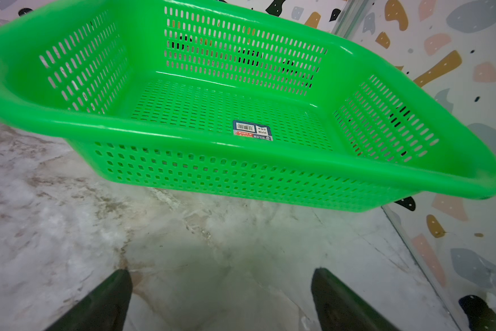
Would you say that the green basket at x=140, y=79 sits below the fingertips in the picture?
No.
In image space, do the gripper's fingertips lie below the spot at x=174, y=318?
No.
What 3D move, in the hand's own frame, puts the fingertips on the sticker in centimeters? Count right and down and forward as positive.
(3.3, -1.6, 19.6)
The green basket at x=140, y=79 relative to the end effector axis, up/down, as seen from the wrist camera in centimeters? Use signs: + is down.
-7.2
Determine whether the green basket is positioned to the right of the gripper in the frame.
No.
